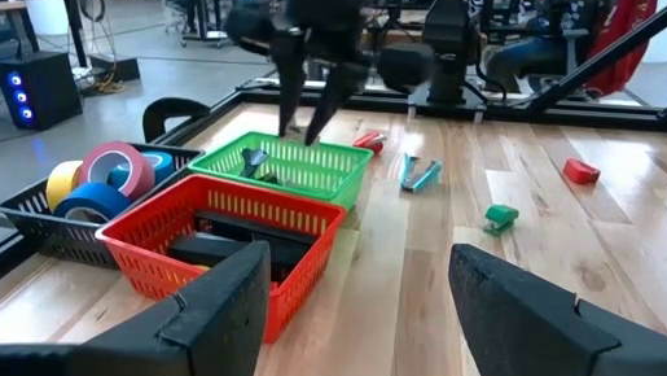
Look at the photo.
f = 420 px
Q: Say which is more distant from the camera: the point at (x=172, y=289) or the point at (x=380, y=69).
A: point at (x=380, y=69)
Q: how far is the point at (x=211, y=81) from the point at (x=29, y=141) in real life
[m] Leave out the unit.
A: 1.31
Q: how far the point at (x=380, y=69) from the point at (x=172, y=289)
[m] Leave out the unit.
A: 0.25
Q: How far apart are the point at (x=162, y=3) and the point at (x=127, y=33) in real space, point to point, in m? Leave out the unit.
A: 0.52
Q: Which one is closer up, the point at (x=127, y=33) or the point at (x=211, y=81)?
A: point at (x=211, y=81)
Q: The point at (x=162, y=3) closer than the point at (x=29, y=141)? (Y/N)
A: N
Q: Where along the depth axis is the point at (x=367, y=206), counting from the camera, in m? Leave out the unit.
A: 0.43
